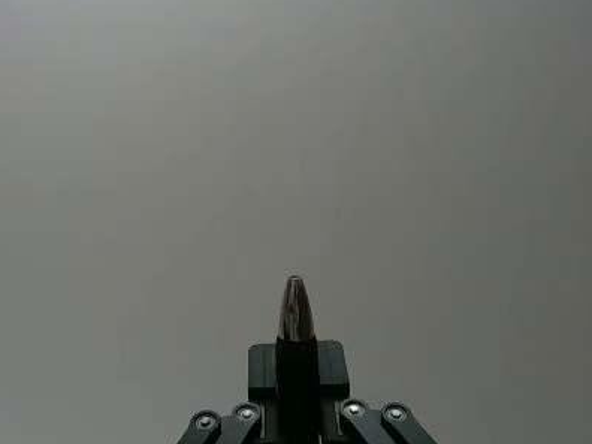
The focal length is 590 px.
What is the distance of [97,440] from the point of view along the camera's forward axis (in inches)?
22.39

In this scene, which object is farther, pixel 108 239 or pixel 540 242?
pixel 108 239

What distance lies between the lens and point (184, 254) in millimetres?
536

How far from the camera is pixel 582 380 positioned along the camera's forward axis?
17.20 inches

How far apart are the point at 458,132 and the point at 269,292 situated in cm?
20.5

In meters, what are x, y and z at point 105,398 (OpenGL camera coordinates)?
(-0.182, -0.168, -0.566)

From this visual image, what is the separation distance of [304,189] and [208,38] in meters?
0.16

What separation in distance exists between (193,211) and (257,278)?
3.36 inches

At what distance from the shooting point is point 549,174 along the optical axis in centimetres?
44.0

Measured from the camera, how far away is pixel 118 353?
1.837ft

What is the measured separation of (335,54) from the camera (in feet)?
1.60

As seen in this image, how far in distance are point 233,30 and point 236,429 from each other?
1.407 feet

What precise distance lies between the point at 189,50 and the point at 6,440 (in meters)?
0.43

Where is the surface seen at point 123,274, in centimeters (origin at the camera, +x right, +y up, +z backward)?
(-16.3, -4.9, -55.6)

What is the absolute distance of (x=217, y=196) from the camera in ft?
1.72

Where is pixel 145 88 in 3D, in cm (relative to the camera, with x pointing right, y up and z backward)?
(-14.1, 12.5, -54.2)

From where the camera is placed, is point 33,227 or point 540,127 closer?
point 540,127

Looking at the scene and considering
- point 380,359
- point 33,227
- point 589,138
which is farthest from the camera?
point 33,227

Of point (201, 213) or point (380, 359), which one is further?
point (201, 213)

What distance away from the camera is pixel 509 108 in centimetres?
44.8

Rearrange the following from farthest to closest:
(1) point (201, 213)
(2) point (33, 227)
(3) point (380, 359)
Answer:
(2) point (33, 227), (1) point (201, 213), (3) point (380, 359)

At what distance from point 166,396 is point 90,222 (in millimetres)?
179

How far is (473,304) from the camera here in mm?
460
